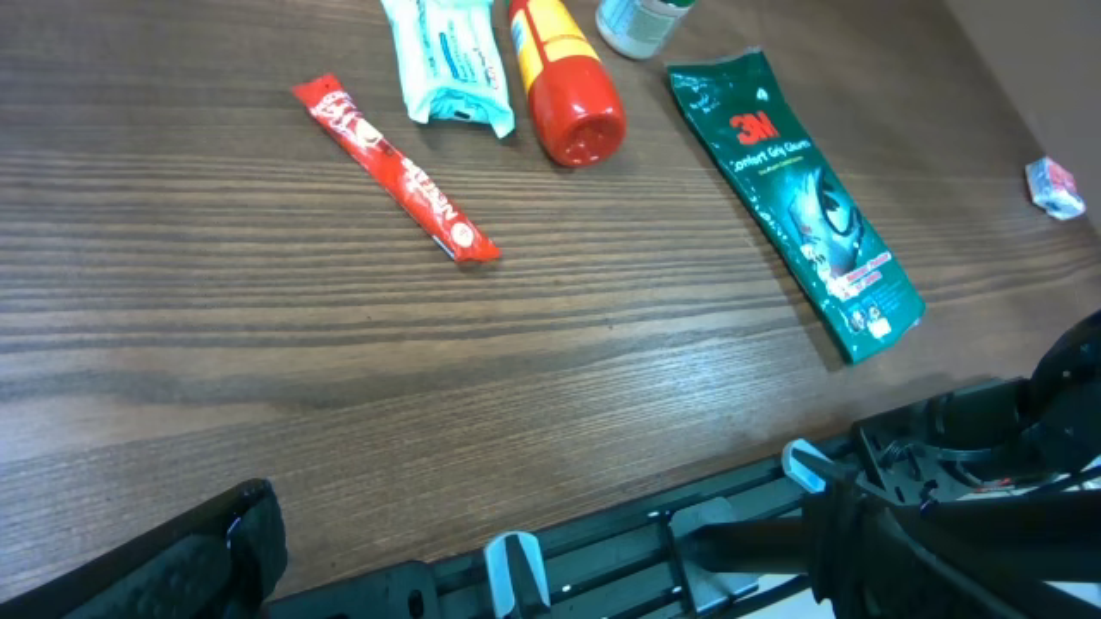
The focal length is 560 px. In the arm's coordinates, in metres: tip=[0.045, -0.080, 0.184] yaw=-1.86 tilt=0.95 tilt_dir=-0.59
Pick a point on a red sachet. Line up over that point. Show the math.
Red sachet: pixel (403, 179)
Spot straight below the gripper: (386, 546)
Error right in the picture ≈ -0.018 m (measured in the arm's xy plane; from this camera angle, the point appears right of the landing spot)
Error up in the picture ≈ 0.199 m
Picture right, in the arm's axes = (cos(yaw), sin(yaw)) = (cos(-1.86), sin(-1.86)) = (-0.285, -0.958)
Picture up, in the arm's axes = (-sin(yaw), cos(yaw)) = (0.958, -0.285)
Move = error right × picture right + error up × picture up = -0.018 × (-0.285, -0.958) + 0.199 × (0.958, -0.285) = (0.196, -0.039) m
Target = tip + move = (0.045, -0.080) + (0.196, -0.039) = (0.241, -0.119) m
Length of the move = √(0.196² + (-0.039)²) = 0.200 m
Lined up before the move (within 0.02 m)? 0.200 ≥ 0.02, so no
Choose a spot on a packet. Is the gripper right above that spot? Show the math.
Packet: pixel (847, 269)
Spot straight below the gripper: (386, 546)
Error right in the picture ≈ 0.339 m
Error up in the picture ≈ 0.217 m
Picture right, in the arm's axes = (cos(yaw), sin(yaw)) = (cos(-1.86), sin(-1.86)) = (-0.285, -0.958)
Picture up, in the arm's axes = (-sin(yaw), cos(yaw)) = (0.958, -0.285)
Move = error right × picture right + error up × picture up = 0.339 × (-0.285, -0.958) + 0.217 × (0.958, -0.285) = (0.111, -0.387) m
Target = tip + move = (0.045, -0.080) + (0.111, -0.387) = (0.156, -0.467) m
Length of the move = √(0.111² + (-0.387)²) = 0.403 m
Lined up (within 0.02 m)? 0.403 ≥ 0.02, so no
